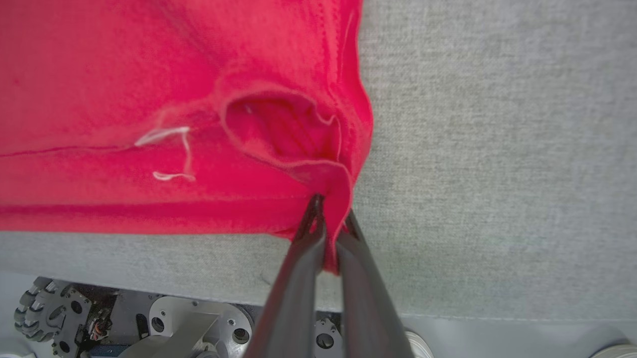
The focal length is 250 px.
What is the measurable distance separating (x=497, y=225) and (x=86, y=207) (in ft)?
0.617

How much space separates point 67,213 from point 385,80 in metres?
0.164

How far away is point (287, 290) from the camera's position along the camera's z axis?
0.062 metres

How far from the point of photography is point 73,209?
119 mm

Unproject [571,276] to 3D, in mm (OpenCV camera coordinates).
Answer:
(110, 42, 102)

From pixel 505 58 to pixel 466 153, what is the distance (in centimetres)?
3.4

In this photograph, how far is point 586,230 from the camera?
95 mm

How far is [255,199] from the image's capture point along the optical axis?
106 millimetres

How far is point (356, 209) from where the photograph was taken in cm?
10.5

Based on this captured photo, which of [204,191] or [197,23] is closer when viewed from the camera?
[197,23]

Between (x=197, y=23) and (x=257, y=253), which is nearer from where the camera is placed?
(x=197, y=23)

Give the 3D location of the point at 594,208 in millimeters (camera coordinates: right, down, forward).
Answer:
(109, 12, 92)

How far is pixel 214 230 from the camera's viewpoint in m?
0.113

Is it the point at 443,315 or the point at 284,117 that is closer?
the point at 284,117

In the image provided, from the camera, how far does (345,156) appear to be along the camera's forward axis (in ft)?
0.299

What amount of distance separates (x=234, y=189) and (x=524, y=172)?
115mm

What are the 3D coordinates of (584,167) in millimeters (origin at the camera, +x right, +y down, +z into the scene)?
(100, -4, 89)

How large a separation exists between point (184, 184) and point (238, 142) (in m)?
0.034

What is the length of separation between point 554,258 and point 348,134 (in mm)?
103

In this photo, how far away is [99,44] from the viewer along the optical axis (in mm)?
93

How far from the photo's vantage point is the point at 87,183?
0.365 ft
